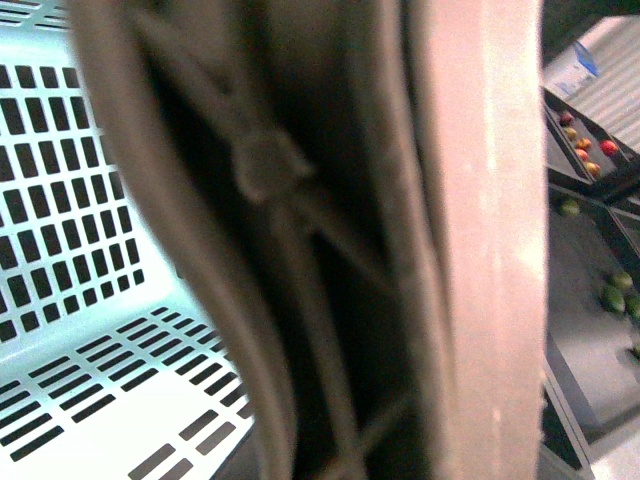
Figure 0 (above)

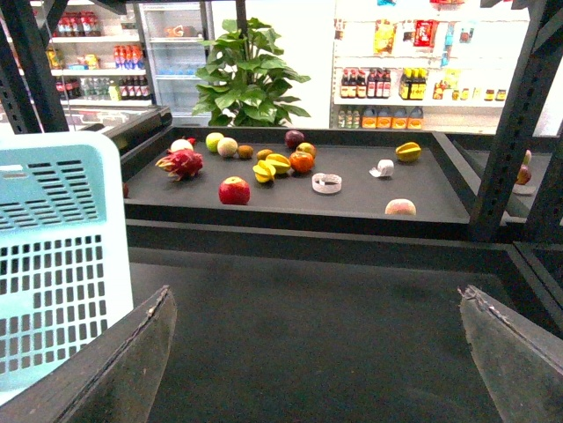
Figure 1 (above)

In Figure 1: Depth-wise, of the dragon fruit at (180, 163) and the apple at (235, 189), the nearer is the apple.
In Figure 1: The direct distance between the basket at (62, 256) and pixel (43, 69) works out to 0.54 metres.
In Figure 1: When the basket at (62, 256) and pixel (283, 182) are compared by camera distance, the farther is pixel (283, 182).
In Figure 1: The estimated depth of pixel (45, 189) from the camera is 0.41 metres.
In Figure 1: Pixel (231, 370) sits 0.58 metres from the camera.
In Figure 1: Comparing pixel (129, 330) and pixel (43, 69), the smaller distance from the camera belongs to pixel (129, 330).
